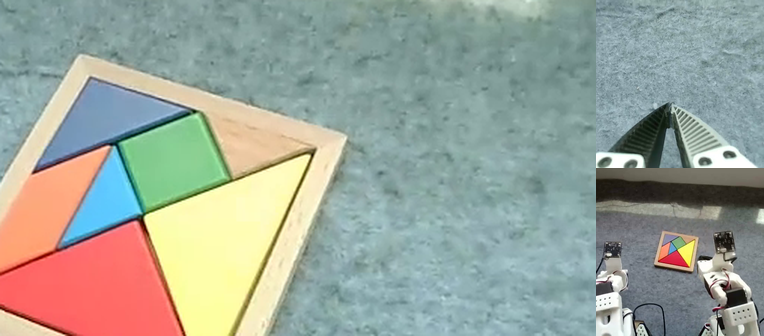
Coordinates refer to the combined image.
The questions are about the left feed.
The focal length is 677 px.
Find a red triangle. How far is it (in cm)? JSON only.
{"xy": [86, 297], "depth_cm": 24.5}
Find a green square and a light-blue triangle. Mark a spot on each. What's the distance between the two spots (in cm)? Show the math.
Green square: at (170, 160), depth ~ 26.5 cm
Light-blue triangle: at (112, 201), depth ~ 26.1 cm
Gap across the image ~ 2.7 cm
Depth gap = 26.5 - 26.1 = 0.4 cm
Total distance = sqrt(gap across the image**2 + depth gap**2) = sqrt(2.7**2 + 0.4**2) = 2.7 cm
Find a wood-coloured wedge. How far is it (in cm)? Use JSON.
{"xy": [260, 143], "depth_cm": 26.7}
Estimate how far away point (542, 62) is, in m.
0.285
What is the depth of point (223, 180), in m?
0.261
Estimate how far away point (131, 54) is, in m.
0.300
